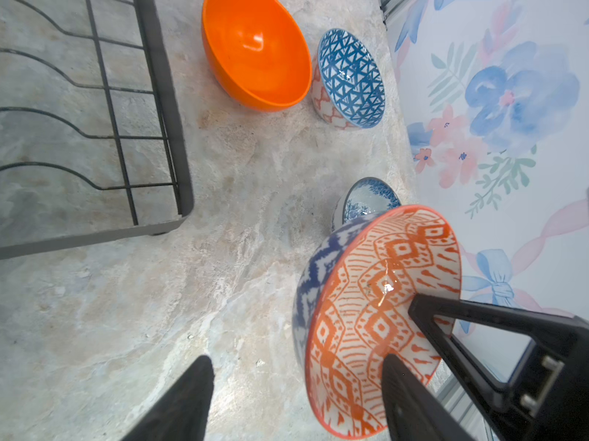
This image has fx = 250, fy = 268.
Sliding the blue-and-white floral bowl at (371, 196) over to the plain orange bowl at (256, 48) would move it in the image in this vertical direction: up.
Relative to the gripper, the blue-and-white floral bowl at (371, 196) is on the right.
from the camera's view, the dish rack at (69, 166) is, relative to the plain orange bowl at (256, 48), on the left.
